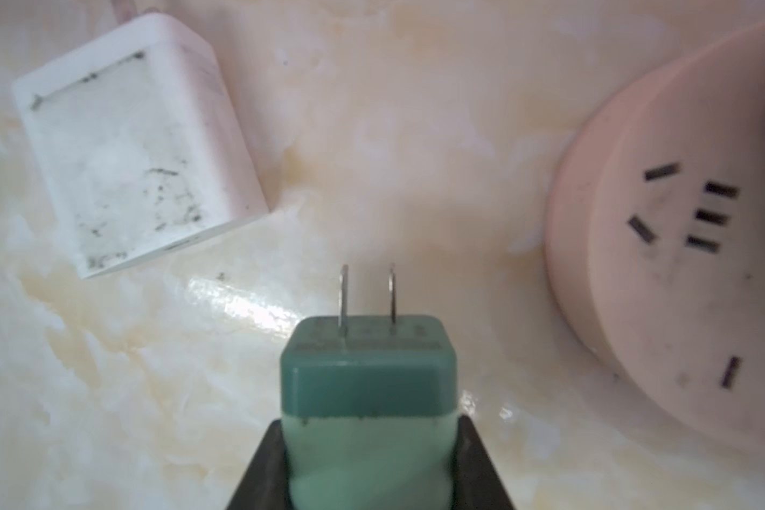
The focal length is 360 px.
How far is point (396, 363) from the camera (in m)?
0.07
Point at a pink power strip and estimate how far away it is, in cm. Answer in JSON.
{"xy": [682, 313], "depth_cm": 9.1}
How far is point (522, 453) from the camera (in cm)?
12.7
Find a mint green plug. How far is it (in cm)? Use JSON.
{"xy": [367, 399], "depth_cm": 7.5}
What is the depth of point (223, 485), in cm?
14.2
